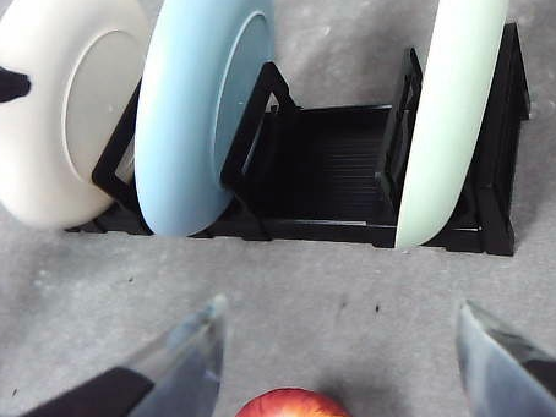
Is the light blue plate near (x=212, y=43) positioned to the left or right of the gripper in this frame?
left

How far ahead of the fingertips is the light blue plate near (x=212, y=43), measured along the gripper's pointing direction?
0.190 metres

